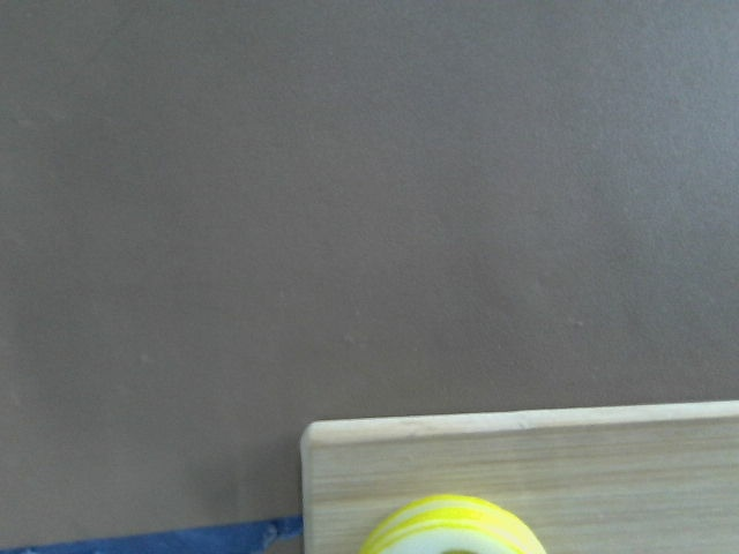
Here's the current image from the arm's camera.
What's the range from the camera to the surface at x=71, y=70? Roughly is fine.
7 inches

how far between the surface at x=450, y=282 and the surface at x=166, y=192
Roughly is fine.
4 inches

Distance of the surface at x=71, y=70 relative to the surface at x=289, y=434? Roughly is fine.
6 inches

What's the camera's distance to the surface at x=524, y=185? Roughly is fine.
7 inches

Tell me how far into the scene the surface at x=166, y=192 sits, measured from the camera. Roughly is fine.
7 inches

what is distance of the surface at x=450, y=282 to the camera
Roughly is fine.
7 inches

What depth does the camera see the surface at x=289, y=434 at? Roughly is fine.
7 inches

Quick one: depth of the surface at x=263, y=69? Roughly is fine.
7 inches

